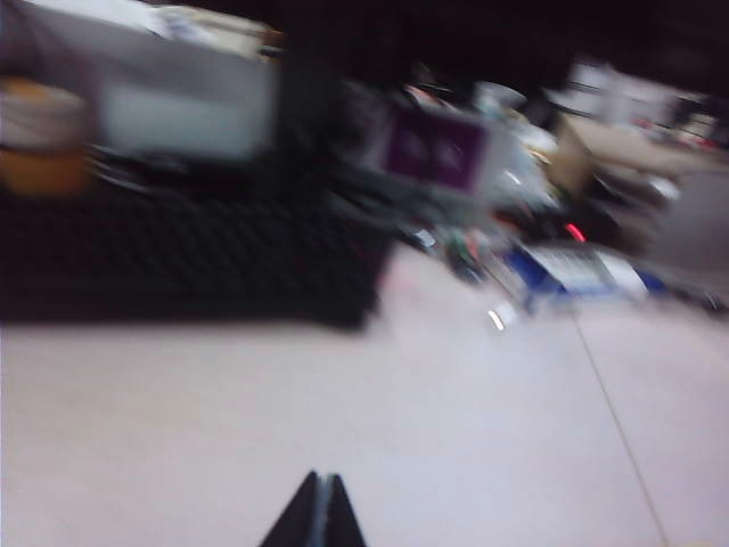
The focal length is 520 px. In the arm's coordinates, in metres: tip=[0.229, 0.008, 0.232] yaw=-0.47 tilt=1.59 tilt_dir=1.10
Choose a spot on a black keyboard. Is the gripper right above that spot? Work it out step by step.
Black keyboard: at (138, 256)
Going straight down, the gripper lands: below the picture
Gap right in the picture ≈ -0.164 m
Gap up in the picture ≈ 0.319 m
Picture right, in the arm's axes = (cos(yaw), sin(yaw)) = (cos(-0.47), sin(-0.47)) = (0.892, -0.453)
Picture up, in the arm's axes = (-sin(yaw), cos(yaw)) = (0.453, 0.892)
Move = gap right · picture right + gap up · picture up = -0.164 · (0.892, -0.453) + 0.319 · (0.453, 0.892) = (-0.002, 0.359) m
New position = tip + move = (0.229, 0.008) + (-0.002, 0.359) = (0.227, 0.367) m
Distance to move = √((-0.002)² + 0.359²) = 0.359 m
Lined up (within 0.02 m)? 0.359 ≥ 0.02, so no
